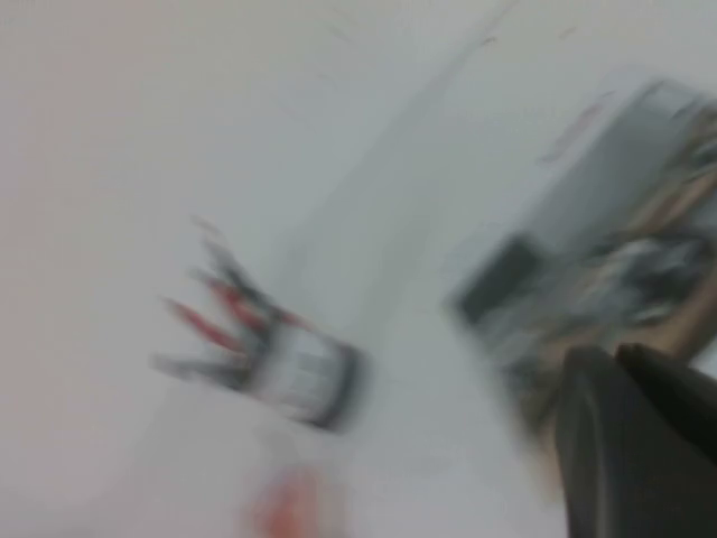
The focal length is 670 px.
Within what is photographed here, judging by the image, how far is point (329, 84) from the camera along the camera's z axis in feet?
2.511

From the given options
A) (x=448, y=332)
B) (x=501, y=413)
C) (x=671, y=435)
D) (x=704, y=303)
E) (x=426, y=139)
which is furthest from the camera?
(x=426, y=139)

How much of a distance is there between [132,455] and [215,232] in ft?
1.095

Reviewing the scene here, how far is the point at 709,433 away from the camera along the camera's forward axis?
87 mm

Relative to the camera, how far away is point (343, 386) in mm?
569

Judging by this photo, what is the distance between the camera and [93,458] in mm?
920

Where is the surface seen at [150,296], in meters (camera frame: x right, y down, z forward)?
(-0.254, 0.025, 0.868)

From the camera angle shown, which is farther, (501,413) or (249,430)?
(249,430)

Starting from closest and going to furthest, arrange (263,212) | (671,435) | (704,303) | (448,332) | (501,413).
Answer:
(671,435)
(704,303)
(501,413)
(448,332)
(263,212)

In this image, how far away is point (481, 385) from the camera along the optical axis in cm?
42.2

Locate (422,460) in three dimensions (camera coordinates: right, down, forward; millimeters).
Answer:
(47, 118, 437)

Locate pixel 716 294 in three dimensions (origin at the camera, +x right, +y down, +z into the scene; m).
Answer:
(0.168, 0.008, 0.312)

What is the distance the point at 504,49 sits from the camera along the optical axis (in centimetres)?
65.6

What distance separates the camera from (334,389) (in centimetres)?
56.6

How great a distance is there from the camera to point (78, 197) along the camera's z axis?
0.798 meters

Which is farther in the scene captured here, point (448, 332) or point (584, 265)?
point (448, 332)

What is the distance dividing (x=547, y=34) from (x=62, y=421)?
746 mm

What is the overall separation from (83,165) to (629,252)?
0.624 m

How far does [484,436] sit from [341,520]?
137 mm

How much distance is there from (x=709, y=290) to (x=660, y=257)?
4.0 cm

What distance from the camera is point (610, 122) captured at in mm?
453

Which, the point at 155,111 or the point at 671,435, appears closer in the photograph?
the point at 671,435

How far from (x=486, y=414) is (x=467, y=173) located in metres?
0.246
